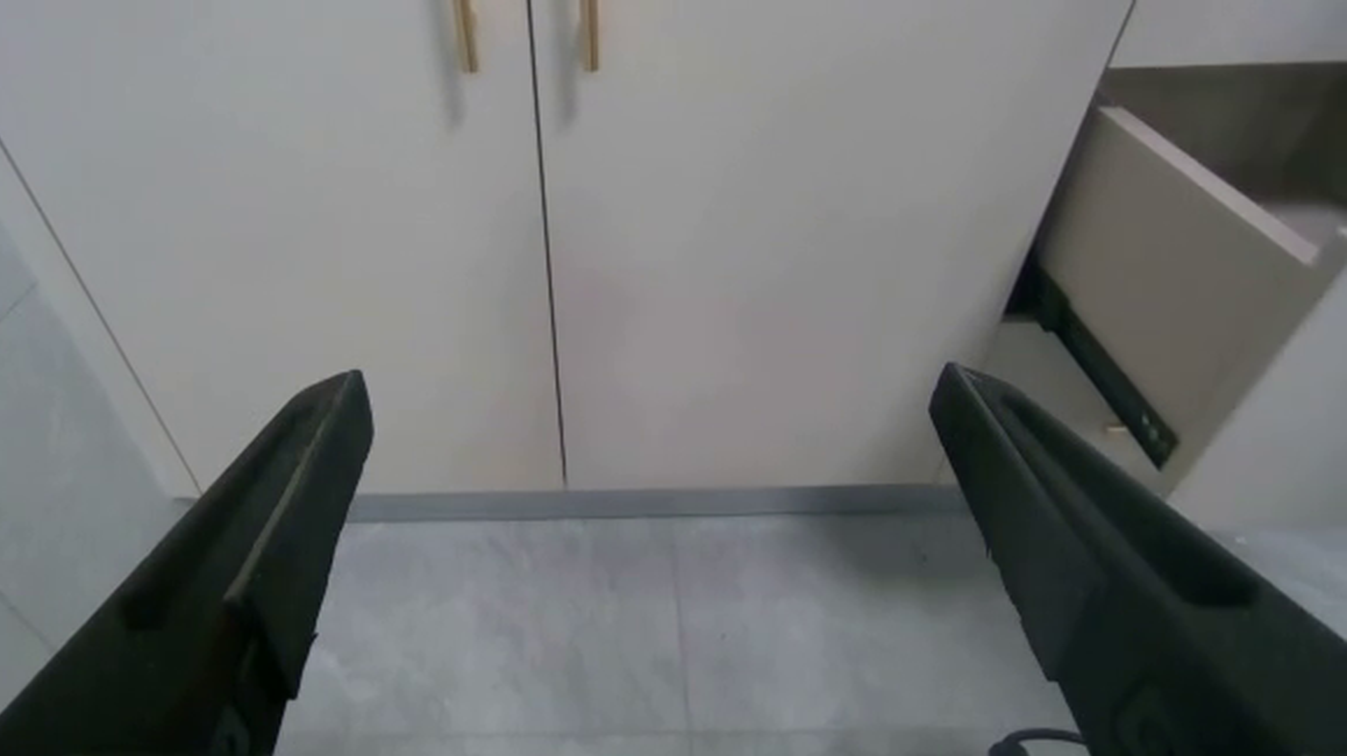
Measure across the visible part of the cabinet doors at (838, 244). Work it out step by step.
True size: about 41.2 cm
Opposite edges: (550, 244), (1027, 244)
Apparent size = 1027 - 550 = 477 px
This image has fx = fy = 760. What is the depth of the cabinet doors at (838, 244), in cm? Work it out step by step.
Distance = focal length * true size / apparent size = 760 * 41.2 / 477 = 65.6 cm
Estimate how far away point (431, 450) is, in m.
0.808
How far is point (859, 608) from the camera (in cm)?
87.5
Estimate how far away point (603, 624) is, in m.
0.872
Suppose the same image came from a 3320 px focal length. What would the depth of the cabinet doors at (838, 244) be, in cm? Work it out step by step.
Distance = focal length * true size / apparent size = 3320 * 41.2 / 477 = 286.8 cm
